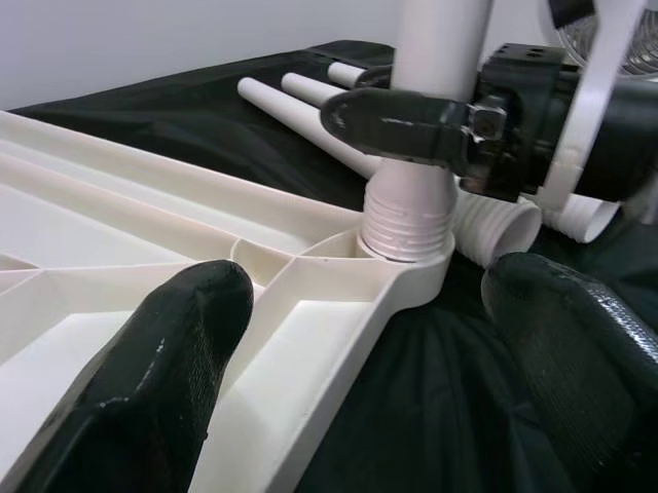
### How far off is point <282, 262> from whoever took this picture?
The distance between the lens and point <282, 262> is 237mm.

### What's the depth to point <572, 351>?
The distance between the lens and point <572, 351> is 70mm.

### what is distance between point <366, 47> and point <416, 186>
Point <416, 186> lies at a distance from point <366, 47> of about 685mm.

### Could you estimate how far point <115, 202> is from the camera?
By my estimate, point <115, 202> is 307mm from the camera.

### Give me the direct distance from point <423, 254> to point <532, 310>.
Going straight from point <423, 254> to point <532, 310> covers 142mm.

### Point <366, 47> vs point <416, 186>: is the first one nearer the camera?
no

